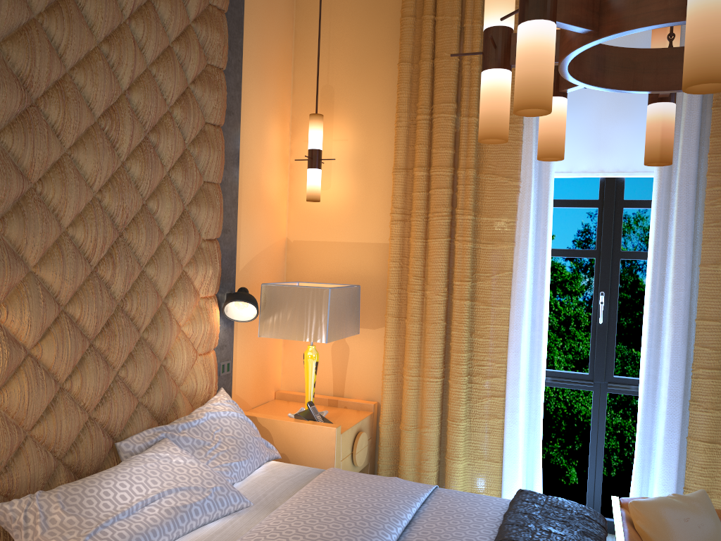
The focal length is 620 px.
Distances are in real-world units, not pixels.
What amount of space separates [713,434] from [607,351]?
72 centimetres

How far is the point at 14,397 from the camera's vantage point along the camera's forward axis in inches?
84.3

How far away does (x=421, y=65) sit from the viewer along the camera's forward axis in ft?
11.8

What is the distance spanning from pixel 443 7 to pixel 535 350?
6.62 ft

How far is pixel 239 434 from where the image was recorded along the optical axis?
9.86 feet

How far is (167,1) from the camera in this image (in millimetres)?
2773

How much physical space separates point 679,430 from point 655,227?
106cm

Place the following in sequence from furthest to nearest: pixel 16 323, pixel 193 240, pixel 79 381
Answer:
pixel 193 240
pixel 79 381
pixel 16 323

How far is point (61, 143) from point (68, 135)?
38mm

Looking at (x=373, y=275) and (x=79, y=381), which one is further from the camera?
(x=373, y=275)

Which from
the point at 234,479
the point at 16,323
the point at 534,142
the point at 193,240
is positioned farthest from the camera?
the point at 534,142

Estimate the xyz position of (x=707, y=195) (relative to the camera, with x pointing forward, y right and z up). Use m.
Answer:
(3.17, 1.76, 0.45)

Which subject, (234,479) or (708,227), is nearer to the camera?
(234,479)

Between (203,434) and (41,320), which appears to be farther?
(203,434)

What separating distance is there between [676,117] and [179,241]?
2.61 meters

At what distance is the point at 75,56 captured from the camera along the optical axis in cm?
232

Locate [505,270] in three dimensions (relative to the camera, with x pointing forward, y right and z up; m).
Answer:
(3.52, 0.82, 0.08)

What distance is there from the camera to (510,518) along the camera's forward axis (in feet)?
7.99

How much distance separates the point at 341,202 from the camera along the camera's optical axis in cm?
402

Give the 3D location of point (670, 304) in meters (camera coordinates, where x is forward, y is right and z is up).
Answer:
(3.23, 1.61, -0.11)

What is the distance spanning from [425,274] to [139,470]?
1918 mm

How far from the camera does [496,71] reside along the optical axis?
69.6 inches

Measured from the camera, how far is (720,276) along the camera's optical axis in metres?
3.15
